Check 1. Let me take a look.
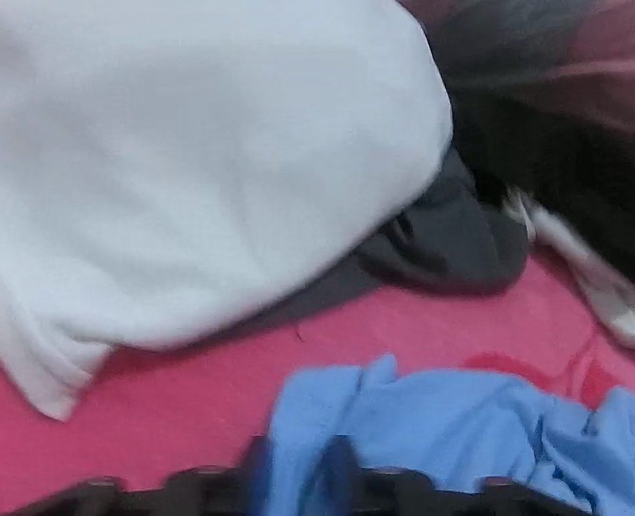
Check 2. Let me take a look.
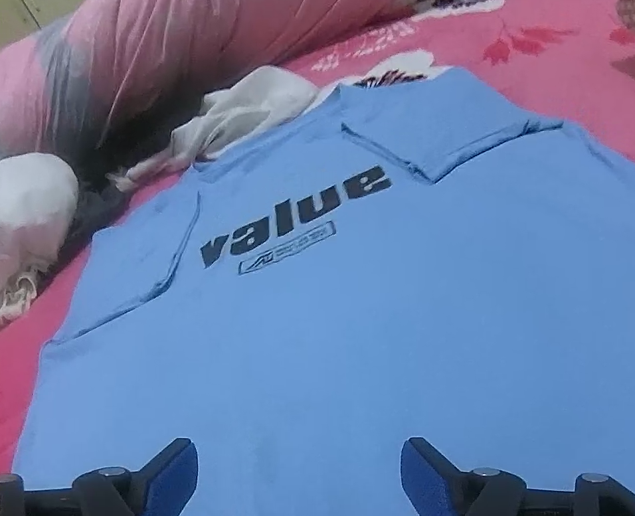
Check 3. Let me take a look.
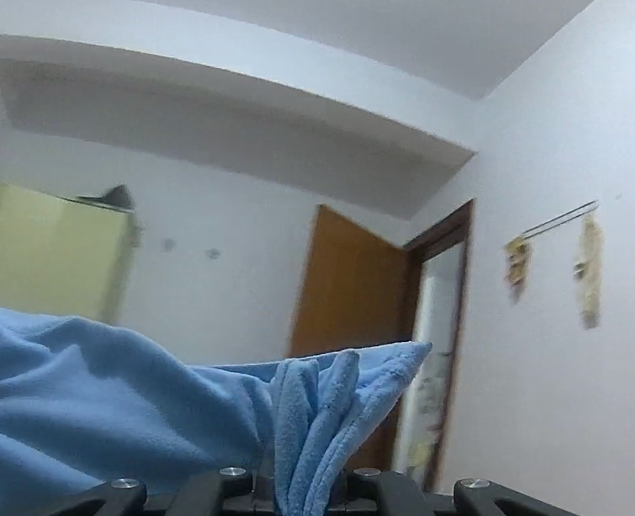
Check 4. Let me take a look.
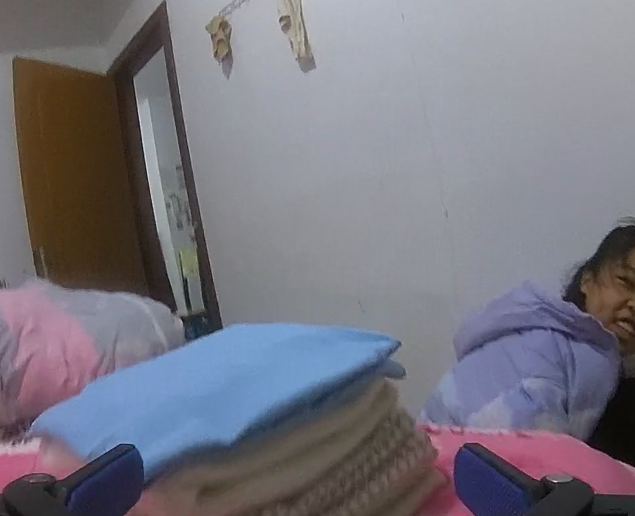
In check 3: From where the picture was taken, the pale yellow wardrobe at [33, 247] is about eighty-five inches away.
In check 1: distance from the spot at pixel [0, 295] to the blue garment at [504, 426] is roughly seven inches
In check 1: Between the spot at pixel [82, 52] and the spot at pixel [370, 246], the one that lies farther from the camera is the spot at pixel [370, 246].
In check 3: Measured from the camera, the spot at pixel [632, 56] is fifty-five inches away.
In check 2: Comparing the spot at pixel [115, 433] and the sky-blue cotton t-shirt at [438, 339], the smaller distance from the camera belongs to the sky-blue cotton t-shirt at [438, 339].
